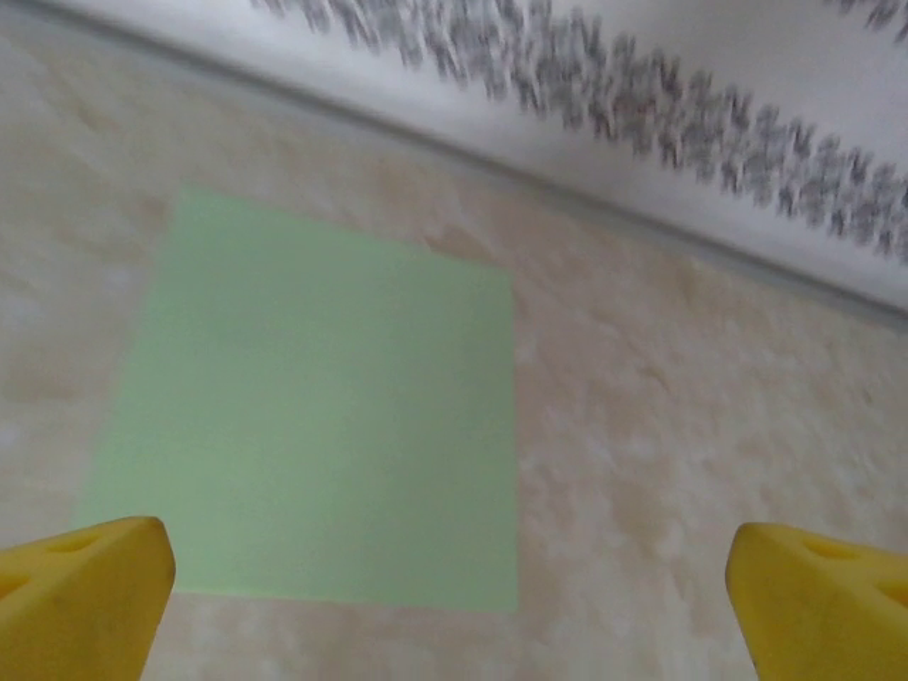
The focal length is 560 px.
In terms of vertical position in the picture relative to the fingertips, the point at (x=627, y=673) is further down.
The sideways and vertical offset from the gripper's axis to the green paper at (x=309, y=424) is 2.6 inches to the left and 3.1 inches down.
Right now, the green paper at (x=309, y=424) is 7.3 inches from the gripper tips.
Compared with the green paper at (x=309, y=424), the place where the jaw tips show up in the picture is lower.
